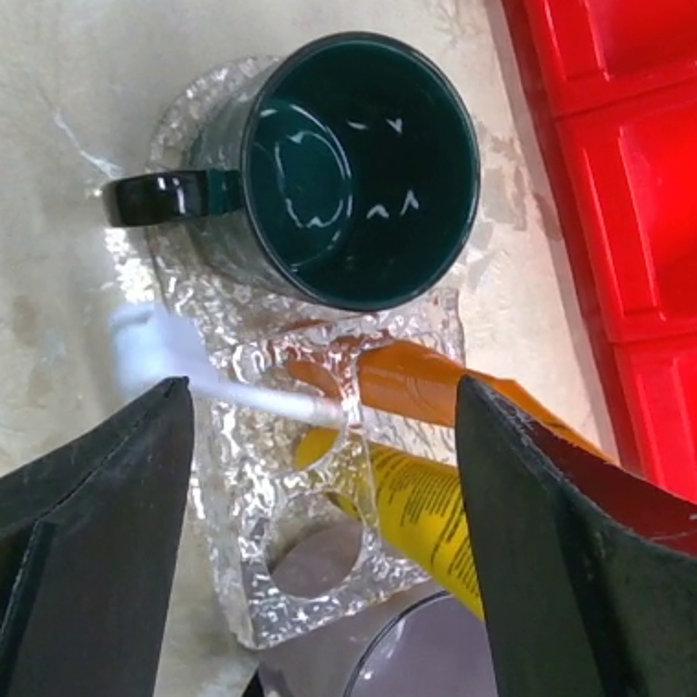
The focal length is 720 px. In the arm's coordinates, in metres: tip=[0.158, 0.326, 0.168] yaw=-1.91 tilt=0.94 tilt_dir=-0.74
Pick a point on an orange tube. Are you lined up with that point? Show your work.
Orange tube: at (417, 378)
Going straight down, the gripper lands at: (139, 339)
Error right in the picture: about 0.056 m
Error up in the picture: about -0.007 m
Picture right, in the arm's axes = (cos(yaw), sin(yaw)) = (cos(-1.91), sin(-1.91)) = (-0.333, -0.943)
Picture up, in the arm's axes = (-sin(yaw), cos(yaw)) = (0.943, -0.333)
Move = error right * picture right + error up * picture up = 0.056 * (-0.333, -0.943) + (-0.007) * (0.943, -0.333) = (-0.025, -0.050) m
Target = tip + move = (0.158, 0.326) + (-0.025, -0.050) = (0.133, 0.276) m
Distance to move = sqrt((-0.025)^2 + (-0.050)^2) = 0.056 m
Lined up (within 0.02 m)? 0.056 >= 0.02, so no
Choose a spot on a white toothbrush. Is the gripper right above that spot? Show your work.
White toothbrush: at (233, 391)
Going straight down, the gripper lands at: (139, 339)
Error right in the picture: about 0.009 m
Error up in the picture: about -0.011 m
Picture right, in the arm's axes = (cos(yaw), sin(yaw)) = (cos(-1.91), sin(-1.91)) = (-0.333, -0.943)
Picture up, in the arm's axes = (-sin(yaw), cos(yaw)) = (0.943, -0.333)
Move = error right * picture right + error up * picture up = 0.009 * (-0.333, -0.943) + (-0.011) * (0.943, -0.333) = (-0.013, -0.005) m
Target = tip + move = (0.158, 0.326) + (-0.013, -0.005) = (0.145, 0.321) m
Distance to move = sqrt((-0.013)^2 + (-0.005)^2) = 0.014 m
Lined up (within 0.02 m)? 0.014 < 0.02, so yes
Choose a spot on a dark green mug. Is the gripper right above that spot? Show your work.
Dark green mug: at (356, 167)
Going straight down, the gripper lands at: (139, 339)
Error right in the picture: about 0.084 m
Error up in the picture: about 0.070 m
Picture right, in the arm's axes = (cos(yaw), sin(yaw)) = (cos(-1.91), sin(-1.91)) = (-0.333, -0.943)
Picture up, in the arm's axes = (-sin(yaw), cos(yaw)) = (0.943, -0.333)
Move = error right * picture right + error up * picture up = 0.084 * (-0.333, -0.943) + 0.070 * (0.943, -0.333) = (0.038, -0.103) m
Target = tip + move = (0.158, 0.326) + (0.038, -0.103) = (0.196, 0.223) m
Distance to move = sqrt(0.038^2 + (-0.103)^2) = 0.110 m
Lined up (within 0.02 m)? 0.110 >= 0.02, so no
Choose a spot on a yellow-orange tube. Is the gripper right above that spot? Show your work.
Yellow-orange tube: at (426, 505)
Going straight down, the gripper lands at: (139, 339)
Error right in the picture: about 0.071 m
Error up in the picture: about -0.051 m
Picture right, in the arm's axes = (cos(yaw), sin(yaw)) = (cos(-1.91), sin(-1.91)) = (-0.333, -0.943)
Picture up, in the arm's axes = (-sin(yaw), cos(yaw)) = (0.943, -0.333)
Move = error right * picture right + error up * picture up = 0.071 * (-0.333, -0.943) + (-0.051) * (0.943, -0.333) = (-0.072, -0.050) m
Target = tip + move = (0.158, 0.326) + (-0.072, -0.050) = (0.086, 0.276) m
Distance to move = sqrt((-0.072)^2 + (-0.050)^2) = 0.088 m
Lined up (within 0.02 m)? 0.088 >= 0.02, so no
